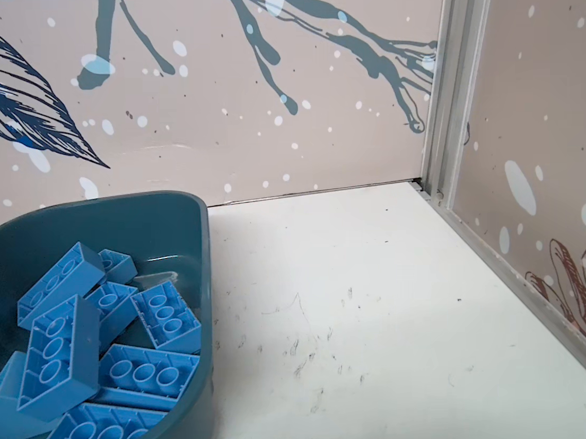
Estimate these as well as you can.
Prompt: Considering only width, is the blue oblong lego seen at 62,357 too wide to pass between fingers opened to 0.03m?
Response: Yes

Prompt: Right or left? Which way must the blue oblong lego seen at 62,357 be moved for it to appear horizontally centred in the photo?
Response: right

